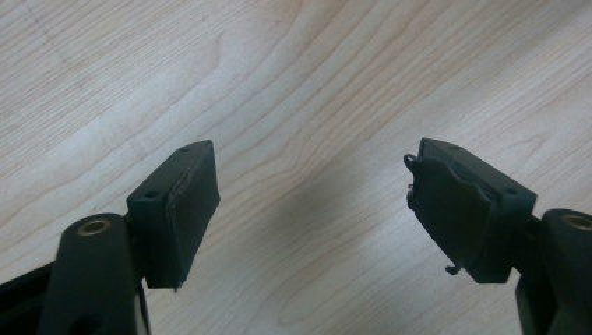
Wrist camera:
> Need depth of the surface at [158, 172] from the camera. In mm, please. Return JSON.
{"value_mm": 85}
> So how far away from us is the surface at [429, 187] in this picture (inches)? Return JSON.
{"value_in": 3.9}
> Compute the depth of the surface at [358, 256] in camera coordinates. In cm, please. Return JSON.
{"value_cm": 14.0}
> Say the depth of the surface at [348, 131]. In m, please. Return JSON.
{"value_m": 0.144}
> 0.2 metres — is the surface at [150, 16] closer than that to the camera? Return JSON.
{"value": true}
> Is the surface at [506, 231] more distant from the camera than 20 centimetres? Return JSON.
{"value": false}
